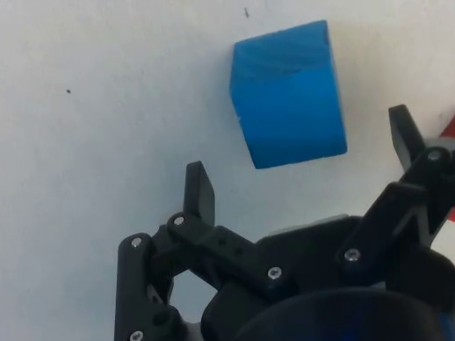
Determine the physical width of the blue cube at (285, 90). ~48 mm
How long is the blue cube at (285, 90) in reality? ~67 mm
